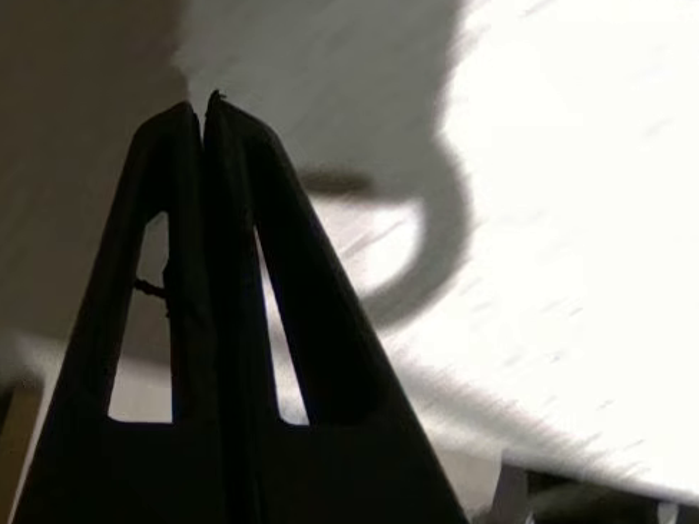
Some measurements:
Along the camera's viewing axis, the spot at pixel [123, 59] is 171 mm out.
The z-distance from the camera to the spot at pixel [427, 216] is 200 mm.
The distance between the lens and the spot at pixel [487, 341] is 217 mm.
The spot at pixel [595, 120] is at a depth of 192 mm.
Measured from the camera, the spot at pixel [642, 166] is 198 mm away.
The spot at pixel [606, 98] has a depth from the camera of 190 mm.
The spot at pixel [626, 165] sits 197 mm from the camera.
The Euclidean distance from the spot at pixel [595, 120] to the spot at pixel [642, 166] measures 14 mm.
